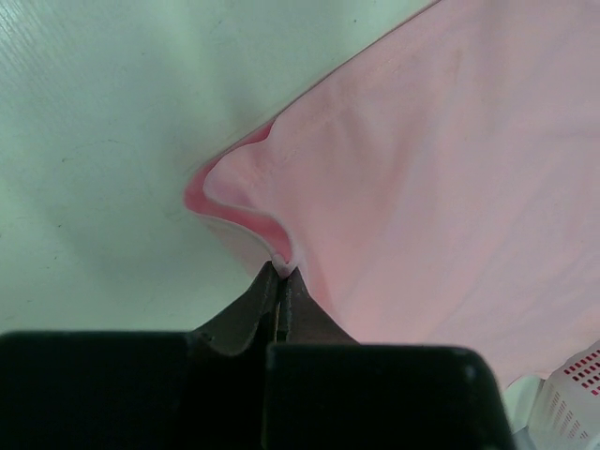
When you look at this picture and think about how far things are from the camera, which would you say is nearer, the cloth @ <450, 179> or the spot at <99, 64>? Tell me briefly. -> The spot at <99, 64> is closest.
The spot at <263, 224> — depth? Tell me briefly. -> Approximately 20.8 centimetres.
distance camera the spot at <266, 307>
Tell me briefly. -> Somewhere near 9.7 centimetres.
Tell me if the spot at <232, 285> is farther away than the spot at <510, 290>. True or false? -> false
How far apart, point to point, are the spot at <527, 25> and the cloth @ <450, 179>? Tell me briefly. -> ~9.9 centimetres
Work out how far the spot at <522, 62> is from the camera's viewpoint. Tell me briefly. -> The spot at <522, 62> sits about 22.3 centimetres away.
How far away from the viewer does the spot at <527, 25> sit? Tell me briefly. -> Approximately 21.0 centimetres.
